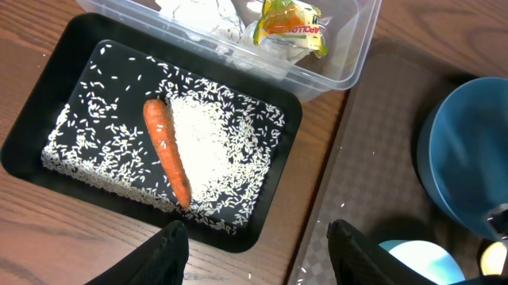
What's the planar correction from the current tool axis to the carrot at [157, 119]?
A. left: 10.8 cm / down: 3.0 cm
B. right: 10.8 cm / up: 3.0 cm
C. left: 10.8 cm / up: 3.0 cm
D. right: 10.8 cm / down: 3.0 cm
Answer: A. left: 10.8 cm / down: 3.0 cm
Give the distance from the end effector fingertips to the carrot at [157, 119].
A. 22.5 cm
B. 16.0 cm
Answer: A. 22.5 cm
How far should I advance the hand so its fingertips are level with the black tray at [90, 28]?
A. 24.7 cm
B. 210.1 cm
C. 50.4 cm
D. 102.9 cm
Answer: A. 24.7 cm
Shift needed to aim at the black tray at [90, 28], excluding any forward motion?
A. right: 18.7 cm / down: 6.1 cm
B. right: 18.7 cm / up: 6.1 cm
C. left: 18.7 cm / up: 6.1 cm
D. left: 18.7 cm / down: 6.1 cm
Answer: C. left: 18.7 cm / up: 6.1 cm
